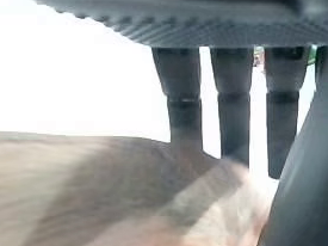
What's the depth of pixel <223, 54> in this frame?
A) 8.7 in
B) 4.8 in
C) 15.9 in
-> B)
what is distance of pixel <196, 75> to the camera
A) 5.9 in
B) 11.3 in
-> A)
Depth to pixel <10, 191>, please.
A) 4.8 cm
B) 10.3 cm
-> B)
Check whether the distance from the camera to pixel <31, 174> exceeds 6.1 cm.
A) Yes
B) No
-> A)
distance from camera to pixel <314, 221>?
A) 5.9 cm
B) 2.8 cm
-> A)
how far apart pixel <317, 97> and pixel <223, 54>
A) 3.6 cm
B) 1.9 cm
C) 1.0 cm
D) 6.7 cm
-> D)
